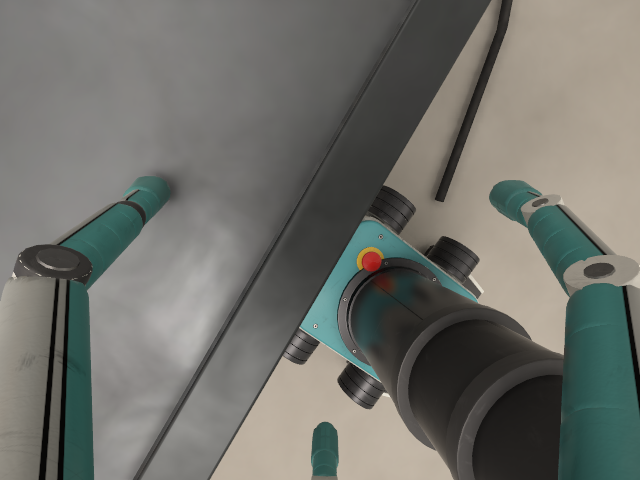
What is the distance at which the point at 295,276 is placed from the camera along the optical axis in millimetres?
153

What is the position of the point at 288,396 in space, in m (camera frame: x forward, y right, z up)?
(0.992, -0.093, -0.463)

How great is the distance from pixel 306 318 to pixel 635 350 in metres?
0.52

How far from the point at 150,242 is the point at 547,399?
0.888ft

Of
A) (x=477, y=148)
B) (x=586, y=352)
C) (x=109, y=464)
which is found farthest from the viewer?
(x=477, y=148)

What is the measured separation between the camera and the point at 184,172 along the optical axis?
170mm

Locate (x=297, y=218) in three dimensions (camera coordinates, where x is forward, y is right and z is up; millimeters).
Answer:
(150, -10, 10)

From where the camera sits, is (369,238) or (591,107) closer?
(369,238)

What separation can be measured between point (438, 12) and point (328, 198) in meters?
0.10

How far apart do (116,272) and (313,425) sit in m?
1.01

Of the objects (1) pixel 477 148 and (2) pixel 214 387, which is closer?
(2) pixel 214 387

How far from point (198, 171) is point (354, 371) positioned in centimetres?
59.3

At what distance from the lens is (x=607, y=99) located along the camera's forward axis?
1039 mm

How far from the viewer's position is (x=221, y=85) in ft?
0.55

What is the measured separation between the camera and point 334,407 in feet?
3.33

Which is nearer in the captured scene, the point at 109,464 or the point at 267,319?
the point at 267,319

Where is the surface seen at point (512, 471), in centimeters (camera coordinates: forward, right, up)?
(21.3, 12.2, -14.7)

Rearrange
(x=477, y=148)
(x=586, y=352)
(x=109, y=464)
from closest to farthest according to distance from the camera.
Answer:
(x=586, y=352), (x=109, y=464), (x=477, y=148)

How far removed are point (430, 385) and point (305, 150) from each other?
24.5cm

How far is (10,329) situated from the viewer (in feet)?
0.20

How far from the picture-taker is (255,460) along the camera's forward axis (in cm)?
99.8

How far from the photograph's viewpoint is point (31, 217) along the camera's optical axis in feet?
0.53

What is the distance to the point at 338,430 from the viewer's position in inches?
40.41
